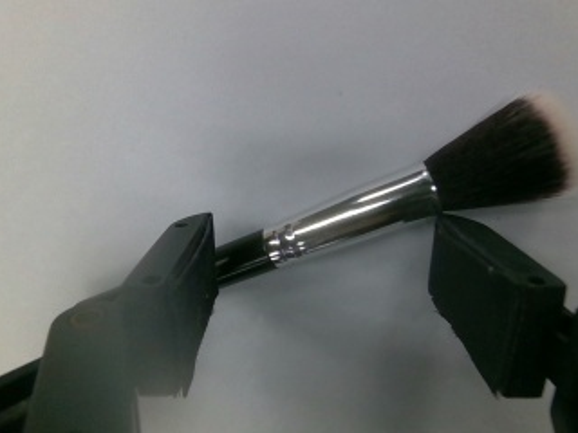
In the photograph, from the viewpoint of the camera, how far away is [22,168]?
0.137 meters

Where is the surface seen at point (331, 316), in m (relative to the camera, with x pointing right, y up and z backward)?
(0.013, -0.030, -0.119)

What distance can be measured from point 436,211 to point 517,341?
0.137 feet

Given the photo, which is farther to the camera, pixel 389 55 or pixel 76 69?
pixel 76 69

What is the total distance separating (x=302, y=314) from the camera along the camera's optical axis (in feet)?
0.397

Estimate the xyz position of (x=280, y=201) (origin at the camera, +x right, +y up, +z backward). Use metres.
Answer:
(-0.002, 0.005, -0.118)

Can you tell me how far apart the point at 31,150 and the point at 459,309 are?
0.142m

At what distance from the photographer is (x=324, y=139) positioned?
4.44 inches

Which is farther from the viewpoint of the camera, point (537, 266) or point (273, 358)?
point (273, 358)

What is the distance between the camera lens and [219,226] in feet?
0.405

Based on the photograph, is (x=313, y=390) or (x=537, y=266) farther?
(x=313, y=390)

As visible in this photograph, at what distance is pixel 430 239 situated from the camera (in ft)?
0.361

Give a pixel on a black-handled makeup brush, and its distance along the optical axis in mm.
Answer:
(358, 217), 106 mm

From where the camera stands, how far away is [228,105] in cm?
11.8

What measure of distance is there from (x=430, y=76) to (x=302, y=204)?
0.050m

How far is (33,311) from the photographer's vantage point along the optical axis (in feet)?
0.471

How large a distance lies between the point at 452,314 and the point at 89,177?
11.8 centimetres

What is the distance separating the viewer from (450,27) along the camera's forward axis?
102mm
